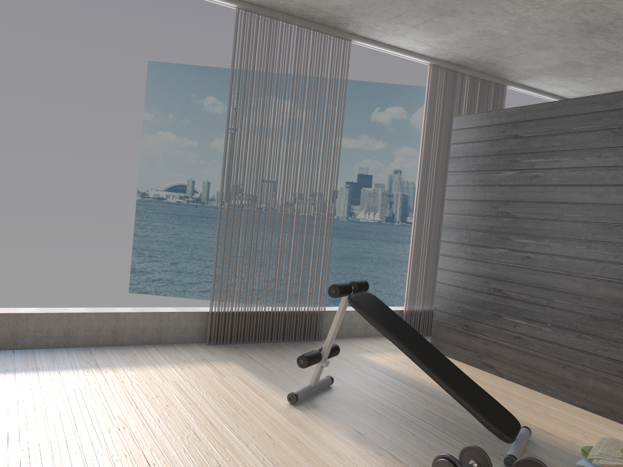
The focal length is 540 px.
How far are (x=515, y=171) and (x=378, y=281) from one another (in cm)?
3029

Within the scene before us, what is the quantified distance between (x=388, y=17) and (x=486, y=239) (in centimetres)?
197

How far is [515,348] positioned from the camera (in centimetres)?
415

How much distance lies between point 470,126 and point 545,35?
0.91 m

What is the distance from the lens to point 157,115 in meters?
34.0

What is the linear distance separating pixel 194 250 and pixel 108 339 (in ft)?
101

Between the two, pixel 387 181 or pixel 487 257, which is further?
pixel 387 181

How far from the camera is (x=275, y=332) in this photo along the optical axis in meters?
4.68

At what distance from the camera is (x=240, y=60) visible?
433cm

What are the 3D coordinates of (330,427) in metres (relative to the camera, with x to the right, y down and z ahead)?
(0.10, 1.05, 2.91)

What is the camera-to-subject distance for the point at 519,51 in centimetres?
484

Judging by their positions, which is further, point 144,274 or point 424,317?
point 144,274

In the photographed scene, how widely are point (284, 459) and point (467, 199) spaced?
2963mm

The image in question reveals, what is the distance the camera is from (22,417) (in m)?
2.68

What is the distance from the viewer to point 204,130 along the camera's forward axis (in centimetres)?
3399

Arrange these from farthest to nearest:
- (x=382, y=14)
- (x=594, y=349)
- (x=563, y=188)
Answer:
(x=382, y=14), (x=563, y=188), (x=594, y=349)

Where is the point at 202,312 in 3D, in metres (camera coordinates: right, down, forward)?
(-0.90, 0.65, 4.42)

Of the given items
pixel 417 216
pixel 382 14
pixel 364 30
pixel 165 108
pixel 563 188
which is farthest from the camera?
pixel 165 108

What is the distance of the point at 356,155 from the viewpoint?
111ft

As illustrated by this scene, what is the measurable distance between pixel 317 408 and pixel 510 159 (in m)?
2.52

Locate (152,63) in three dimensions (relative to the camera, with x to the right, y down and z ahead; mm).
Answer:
(-9983, -10671, 33856)

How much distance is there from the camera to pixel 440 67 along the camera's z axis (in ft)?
17.7

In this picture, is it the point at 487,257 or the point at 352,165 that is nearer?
the point at 487,257
